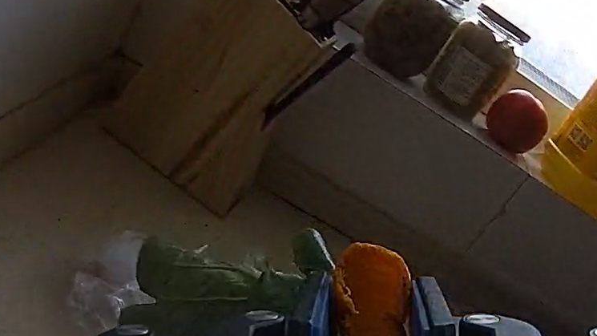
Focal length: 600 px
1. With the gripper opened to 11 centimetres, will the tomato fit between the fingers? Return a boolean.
true
